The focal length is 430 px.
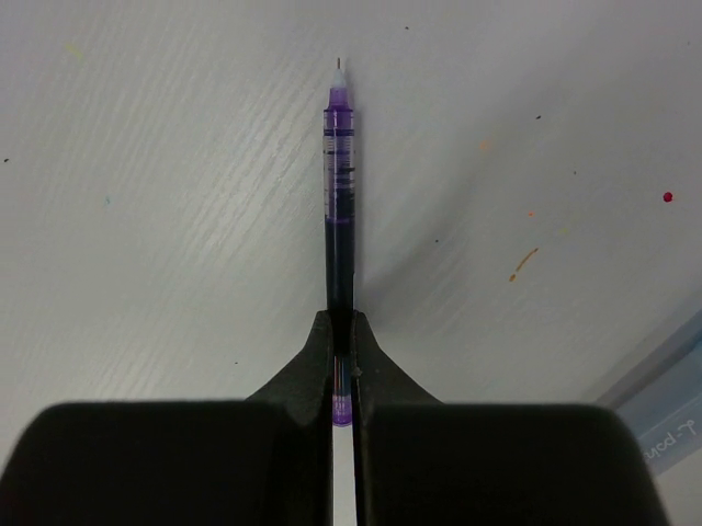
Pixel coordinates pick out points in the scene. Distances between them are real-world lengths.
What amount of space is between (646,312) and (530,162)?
0.206 feet

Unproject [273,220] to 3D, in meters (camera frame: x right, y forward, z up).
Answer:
(-0.025, 0.145, 0.015)

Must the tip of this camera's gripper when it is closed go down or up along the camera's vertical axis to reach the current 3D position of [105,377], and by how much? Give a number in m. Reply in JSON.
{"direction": "down", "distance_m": 0.026}

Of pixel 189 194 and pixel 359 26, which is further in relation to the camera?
pixel 189 194

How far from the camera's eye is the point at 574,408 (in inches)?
1.36

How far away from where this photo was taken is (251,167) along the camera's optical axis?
140 mm

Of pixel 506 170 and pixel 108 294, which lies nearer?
pixel 506 170

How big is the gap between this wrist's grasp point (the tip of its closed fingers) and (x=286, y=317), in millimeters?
21

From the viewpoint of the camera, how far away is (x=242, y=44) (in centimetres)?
12.9

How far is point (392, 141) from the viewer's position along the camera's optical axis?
0.132m

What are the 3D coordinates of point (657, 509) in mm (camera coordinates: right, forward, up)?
(22, 30, -17)

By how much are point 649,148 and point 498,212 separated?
45 mm

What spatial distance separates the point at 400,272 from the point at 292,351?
0.166 feet

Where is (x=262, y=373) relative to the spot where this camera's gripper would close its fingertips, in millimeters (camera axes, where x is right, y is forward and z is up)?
(-31, 14, -21)

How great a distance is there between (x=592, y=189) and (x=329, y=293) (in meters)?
0.088

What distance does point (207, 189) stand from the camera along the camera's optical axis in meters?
0.145

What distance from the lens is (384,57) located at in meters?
0.125

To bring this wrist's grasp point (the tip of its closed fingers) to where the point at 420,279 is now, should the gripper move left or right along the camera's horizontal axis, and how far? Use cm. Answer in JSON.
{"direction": "right", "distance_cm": 2.6}

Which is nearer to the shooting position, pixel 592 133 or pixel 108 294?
pixel 592 133

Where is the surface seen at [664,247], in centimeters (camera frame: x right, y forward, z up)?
(9.7, 13.1, 0.5)

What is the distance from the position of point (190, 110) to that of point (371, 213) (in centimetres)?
6.7

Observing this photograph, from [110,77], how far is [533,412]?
15.7 centimetres

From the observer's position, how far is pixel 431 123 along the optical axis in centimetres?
12.9

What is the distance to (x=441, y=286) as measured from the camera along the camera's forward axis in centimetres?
14.4

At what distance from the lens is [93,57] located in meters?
0.137
